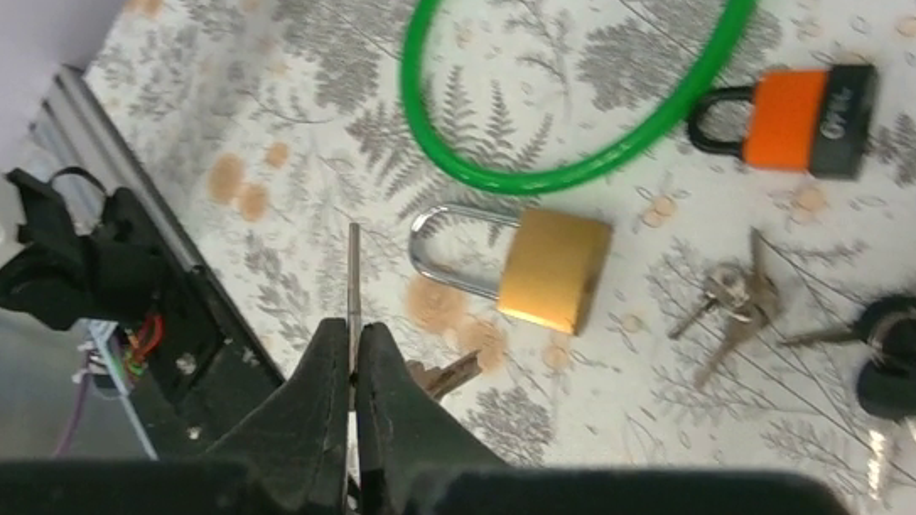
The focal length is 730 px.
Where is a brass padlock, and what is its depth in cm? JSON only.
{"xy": [560, 247], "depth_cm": 36.1}
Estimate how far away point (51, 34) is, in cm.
73.1
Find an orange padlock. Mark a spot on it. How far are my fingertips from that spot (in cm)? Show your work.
Where the fingertips would meet: pixel (357, 336), depth ≈ 14.9 cm
Orange padlock: pixel (808, 124), depth ≈ 29.6 cm
Forward = object depth − fingertip depth = 29.6 − 14.9 = 14.7 cm
Right of the fingertips ≈ 18.4 cm
Down from the fingertips ≈ -6.8 cm
Distance = √(forward² + right² + down²) = √(14.7² + 18.4² + (-6.8)²) = 24.5 cm
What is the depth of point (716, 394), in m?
0.321
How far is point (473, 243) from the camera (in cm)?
41.1
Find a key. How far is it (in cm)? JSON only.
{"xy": [893, 323], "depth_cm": 27.5}
